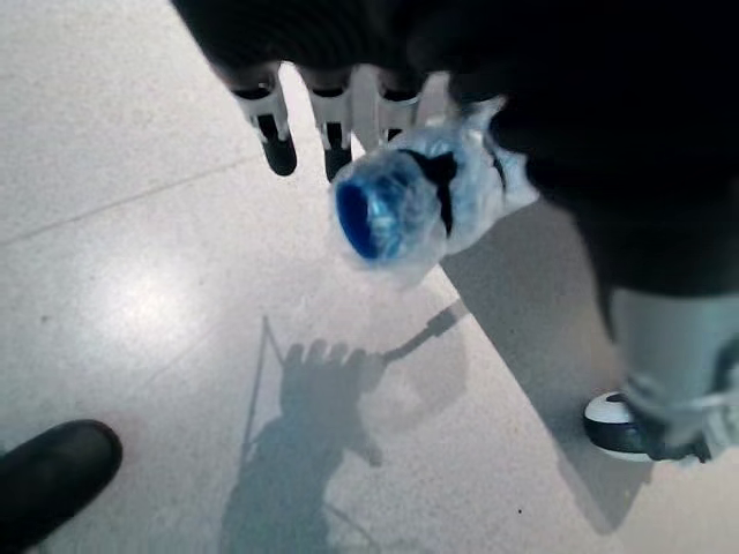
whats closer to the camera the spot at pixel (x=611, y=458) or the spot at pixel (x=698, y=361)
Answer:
The spot at pixel (x=698, y=361)
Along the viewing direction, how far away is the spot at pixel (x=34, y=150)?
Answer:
15.0 inches
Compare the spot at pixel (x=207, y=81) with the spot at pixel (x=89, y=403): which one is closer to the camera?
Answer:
The spot at pixel (x=89, y=403)
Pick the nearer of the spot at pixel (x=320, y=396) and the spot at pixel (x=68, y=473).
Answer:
The spot at pixel (x=68, y=473)
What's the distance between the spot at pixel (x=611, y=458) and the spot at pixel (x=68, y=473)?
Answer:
23.7 inches
